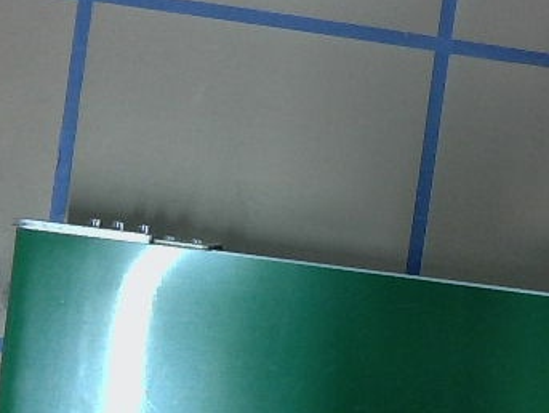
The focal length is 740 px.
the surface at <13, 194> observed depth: 20.3 inches
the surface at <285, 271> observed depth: 17.1 inches
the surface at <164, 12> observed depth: 20.4 inches
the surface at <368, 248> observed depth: 19.9 inches
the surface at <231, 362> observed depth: 17.0 inches
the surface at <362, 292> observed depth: 17.0 inches
